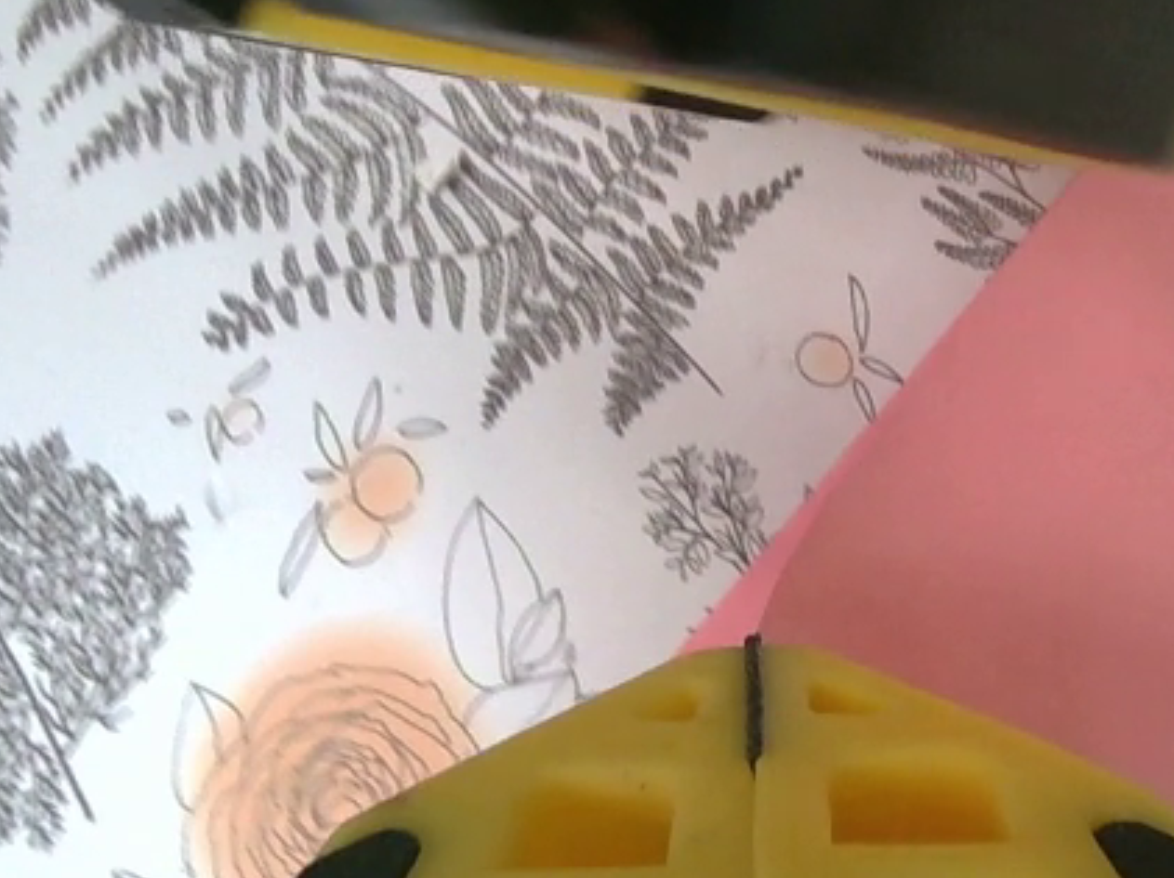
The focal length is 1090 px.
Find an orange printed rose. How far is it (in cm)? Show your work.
Pixel: (344, 734)
Edges: (188, 839), (395, 669)
Span in pixels = √((395 - 188)² + (839 - 669)²) = 268 px
Actual span ≈ 3.5 cm
Depth = focal length × actual span / span in pixels = 1090 × 3.5 / 268 = 14.2 cm
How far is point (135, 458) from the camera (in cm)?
16.1
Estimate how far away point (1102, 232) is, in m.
0.167
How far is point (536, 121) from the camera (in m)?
0.176
